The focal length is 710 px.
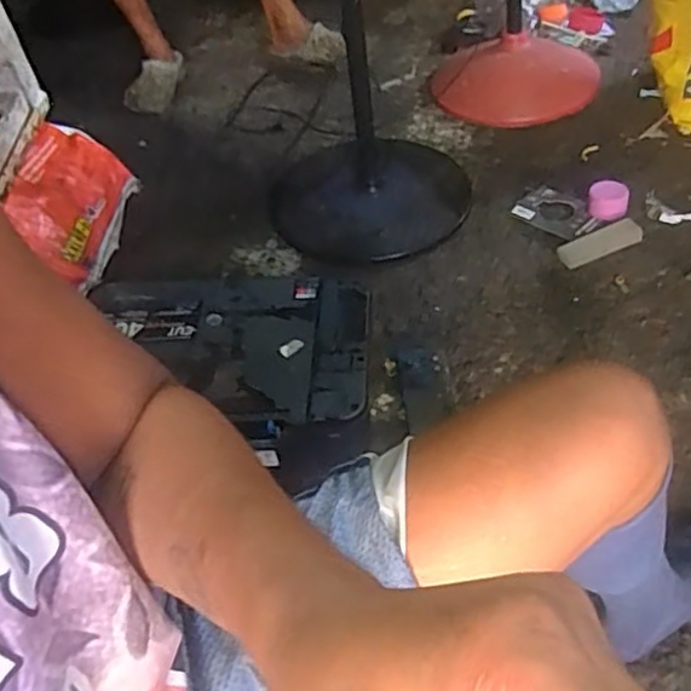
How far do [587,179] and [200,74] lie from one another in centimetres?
110.0

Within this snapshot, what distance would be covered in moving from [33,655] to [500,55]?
5.294ft

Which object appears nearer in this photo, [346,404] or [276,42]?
[346,404]

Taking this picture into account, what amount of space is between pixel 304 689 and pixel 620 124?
1.50 meters

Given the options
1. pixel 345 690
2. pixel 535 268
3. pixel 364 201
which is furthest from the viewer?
pixel 364 201

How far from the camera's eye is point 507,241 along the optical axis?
4.215ft

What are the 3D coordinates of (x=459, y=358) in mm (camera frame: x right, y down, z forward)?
(190, 21, 1134)

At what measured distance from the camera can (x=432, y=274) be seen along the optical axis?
49.57 inches

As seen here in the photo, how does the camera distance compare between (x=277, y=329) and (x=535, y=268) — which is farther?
(x=535, y=268)

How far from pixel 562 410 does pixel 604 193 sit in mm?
970

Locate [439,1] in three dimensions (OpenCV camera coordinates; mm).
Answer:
(276, -960, 1982)

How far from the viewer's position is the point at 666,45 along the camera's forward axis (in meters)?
1.40

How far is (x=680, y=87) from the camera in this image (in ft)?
4.58

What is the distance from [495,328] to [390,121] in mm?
703

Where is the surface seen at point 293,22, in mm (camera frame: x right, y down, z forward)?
(-109, -771, 1750)

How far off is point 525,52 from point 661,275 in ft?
2.33

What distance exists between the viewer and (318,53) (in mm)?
1784

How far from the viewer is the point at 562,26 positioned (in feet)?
5.71

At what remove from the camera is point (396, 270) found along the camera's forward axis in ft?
4.18

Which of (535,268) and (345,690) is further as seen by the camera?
(535,268)

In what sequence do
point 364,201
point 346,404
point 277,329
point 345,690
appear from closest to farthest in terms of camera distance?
point 345,690 < point 346,404 < point 277,329 < point 364,201

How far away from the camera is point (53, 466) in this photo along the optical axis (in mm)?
278

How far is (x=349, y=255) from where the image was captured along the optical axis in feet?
4.31
